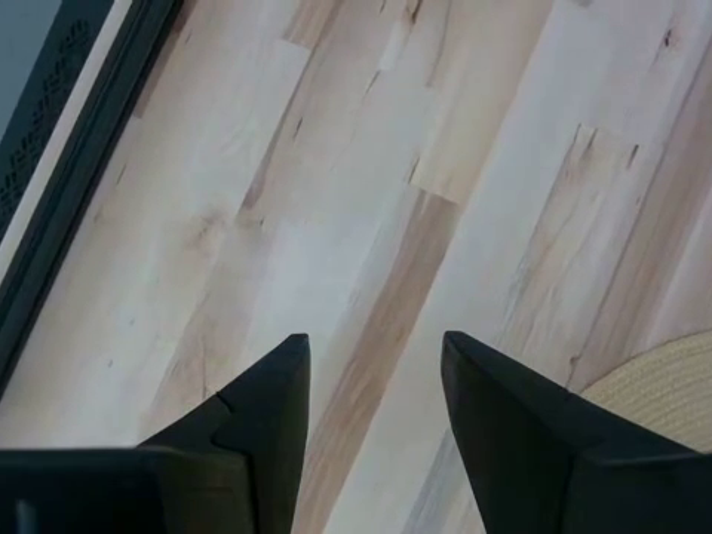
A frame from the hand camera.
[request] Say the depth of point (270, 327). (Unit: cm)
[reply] approximately 30.4 centimeters
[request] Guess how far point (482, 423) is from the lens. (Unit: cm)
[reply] approximately 8.4 centimeters
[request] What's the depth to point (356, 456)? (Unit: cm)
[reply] approximately 29.7 centimeters
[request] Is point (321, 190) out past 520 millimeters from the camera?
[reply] no
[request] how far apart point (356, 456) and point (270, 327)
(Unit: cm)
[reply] approximately 9.7 centimeters
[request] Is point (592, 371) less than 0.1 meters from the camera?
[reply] no
